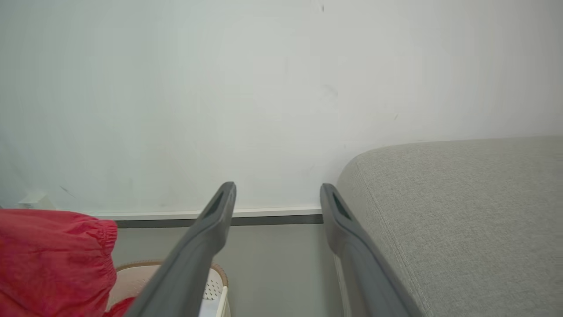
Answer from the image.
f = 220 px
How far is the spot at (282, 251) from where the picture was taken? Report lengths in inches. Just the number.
25.6
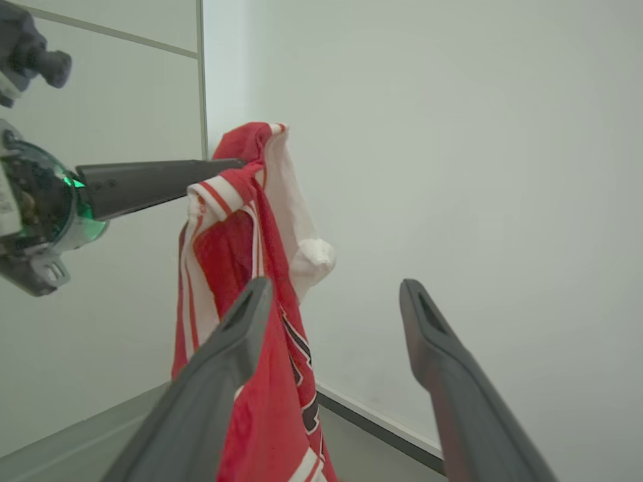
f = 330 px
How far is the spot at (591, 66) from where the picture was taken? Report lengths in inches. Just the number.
17.3
